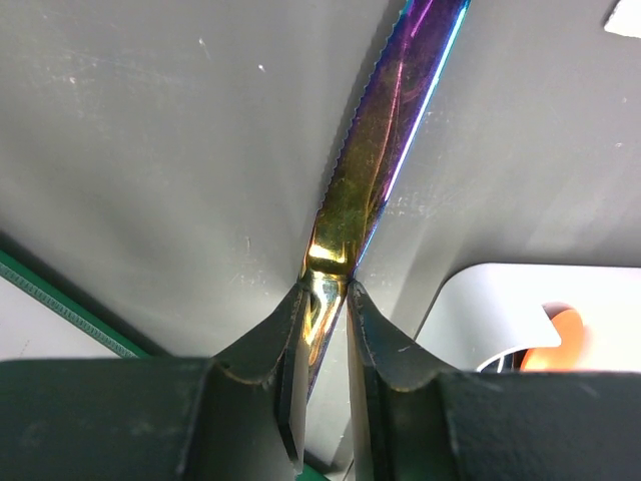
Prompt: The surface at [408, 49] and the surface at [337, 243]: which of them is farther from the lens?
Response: the surface at [337, 243]

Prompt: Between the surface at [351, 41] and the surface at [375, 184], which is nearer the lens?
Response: the surface at [351, 41]

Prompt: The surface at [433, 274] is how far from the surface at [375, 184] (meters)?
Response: approximately 0.053 m

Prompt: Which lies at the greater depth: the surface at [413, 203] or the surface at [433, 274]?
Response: the surface at [433, 274]

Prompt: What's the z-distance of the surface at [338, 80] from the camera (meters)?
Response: approximately 0.099 m

